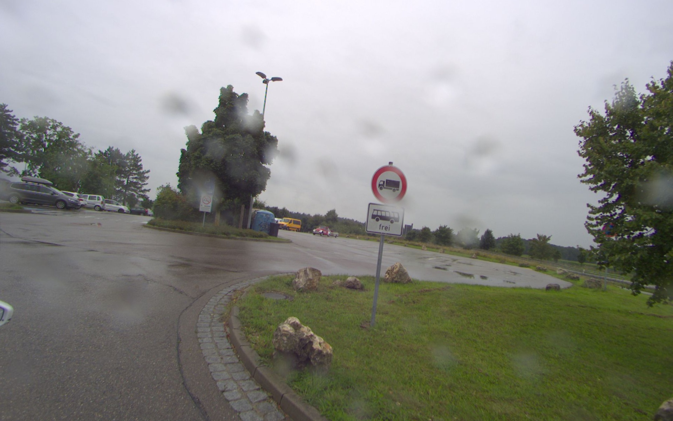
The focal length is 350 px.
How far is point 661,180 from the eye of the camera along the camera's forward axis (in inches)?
204

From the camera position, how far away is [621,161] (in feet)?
20.1

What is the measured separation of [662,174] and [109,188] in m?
66.8

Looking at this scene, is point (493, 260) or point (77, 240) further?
point (493, 260)

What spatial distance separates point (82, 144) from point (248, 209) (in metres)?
49.5

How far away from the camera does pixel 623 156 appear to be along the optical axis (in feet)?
22.8

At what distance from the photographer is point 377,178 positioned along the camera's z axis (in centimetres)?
535

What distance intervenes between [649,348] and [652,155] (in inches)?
138

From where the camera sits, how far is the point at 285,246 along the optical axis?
1708 centimetres

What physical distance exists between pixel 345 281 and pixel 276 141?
12803 mm

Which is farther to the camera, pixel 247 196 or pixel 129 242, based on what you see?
pixel 247 196

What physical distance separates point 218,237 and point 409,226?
1381 centimetres

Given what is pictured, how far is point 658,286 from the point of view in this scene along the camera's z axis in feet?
18.6

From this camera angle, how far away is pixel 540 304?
852 centimetres

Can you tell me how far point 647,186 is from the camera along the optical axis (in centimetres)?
591

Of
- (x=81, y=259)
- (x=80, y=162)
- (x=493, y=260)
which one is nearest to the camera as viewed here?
(x=81, y=259)

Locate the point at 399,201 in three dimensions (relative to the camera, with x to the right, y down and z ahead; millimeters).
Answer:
(966, -284, 5424)

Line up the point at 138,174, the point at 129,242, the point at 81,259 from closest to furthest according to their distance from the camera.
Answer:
the point at 81,259
the point at 129,242
the point at 138,174

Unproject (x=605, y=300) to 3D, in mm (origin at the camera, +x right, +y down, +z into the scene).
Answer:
(8080, 2346, 10444)

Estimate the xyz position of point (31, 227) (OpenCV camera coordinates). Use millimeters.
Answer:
(-10617, 266, 11970)

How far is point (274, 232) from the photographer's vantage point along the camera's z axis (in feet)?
73.5

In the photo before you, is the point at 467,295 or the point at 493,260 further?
the point at 493,260

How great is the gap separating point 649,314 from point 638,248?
6.17 meters
